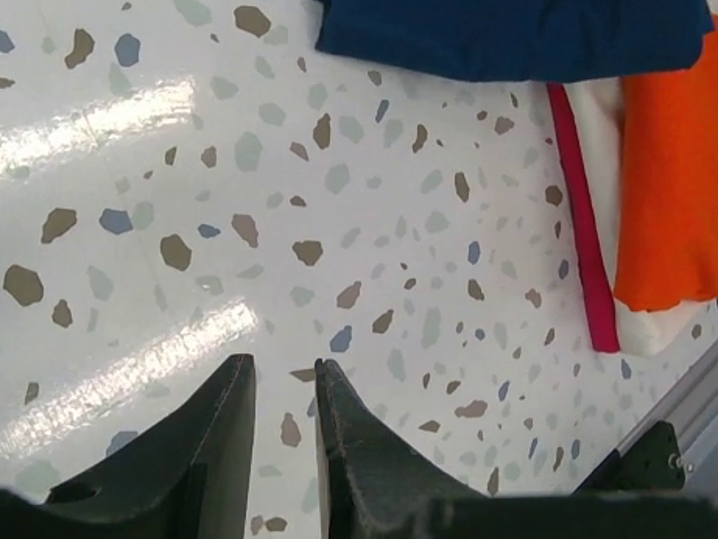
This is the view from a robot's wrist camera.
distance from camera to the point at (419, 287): 15 inches
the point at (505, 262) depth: 17 inches
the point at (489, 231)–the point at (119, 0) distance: 11 inches
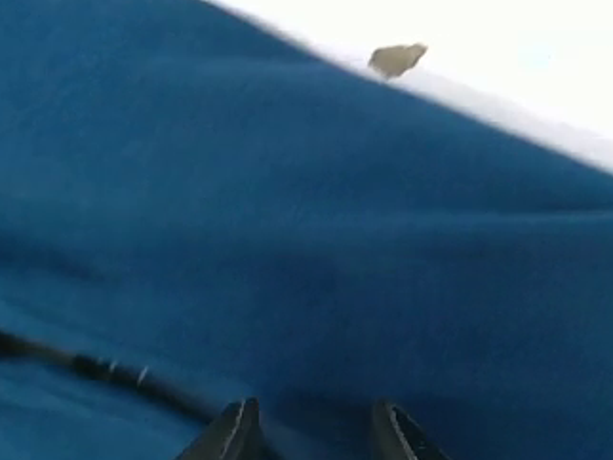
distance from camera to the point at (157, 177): 5 inches
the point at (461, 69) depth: 6 inches
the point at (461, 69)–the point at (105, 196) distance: 3 inches
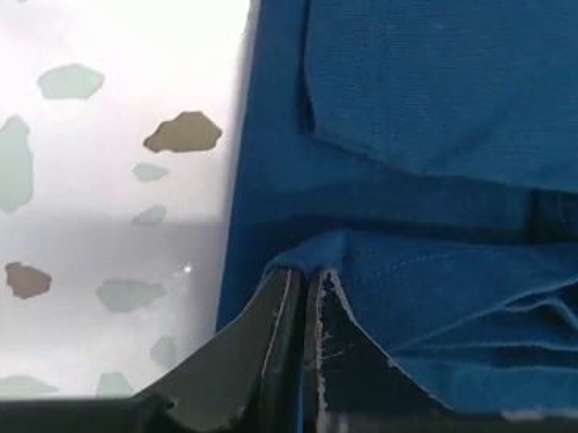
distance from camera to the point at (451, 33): 7 inches
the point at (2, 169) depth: 6 inches
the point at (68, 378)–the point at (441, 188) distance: 5 inches
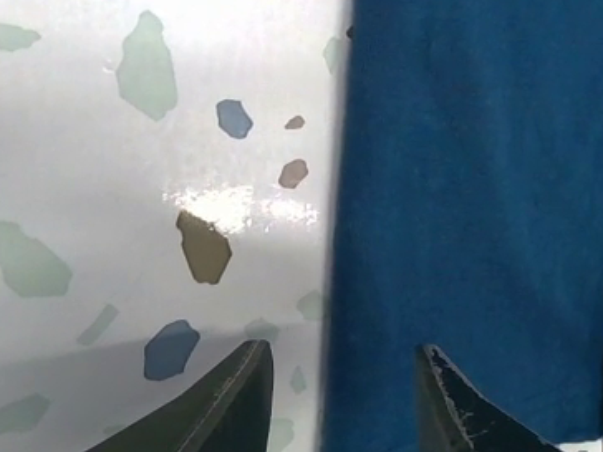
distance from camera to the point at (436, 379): 4 inches
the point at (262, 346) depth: 6 inches
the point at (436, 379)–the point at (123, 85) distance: 3 inches
